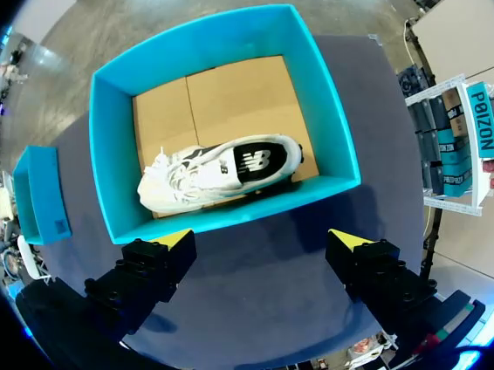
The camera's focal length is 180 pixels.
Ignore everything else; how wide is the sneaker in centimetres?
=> roughly 7.1 cm
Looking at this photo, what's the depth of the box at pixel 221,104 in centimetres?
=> roughly 34.0 cm
